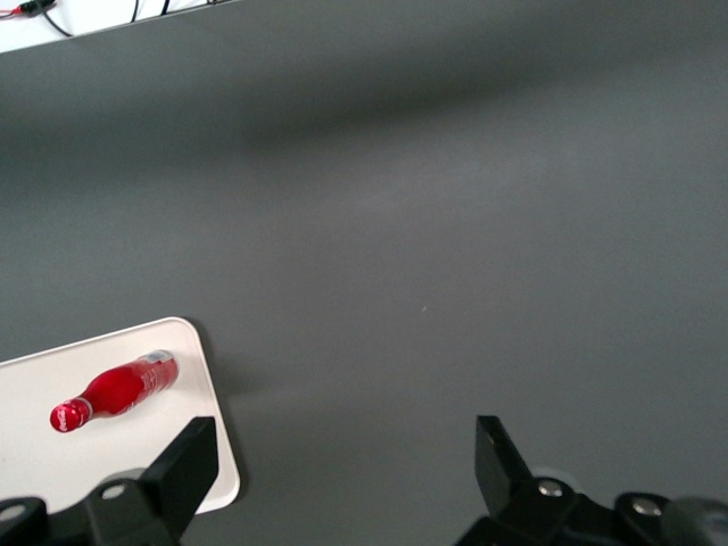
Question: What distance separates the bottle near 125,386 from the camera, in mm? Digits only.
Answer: 468

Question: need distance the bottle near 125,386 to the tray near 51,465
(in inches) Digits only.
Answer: 10

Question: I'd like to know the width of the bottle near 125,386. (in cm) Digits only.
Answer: 5

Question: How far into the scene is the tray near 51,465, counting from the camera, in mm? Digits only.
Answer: 592

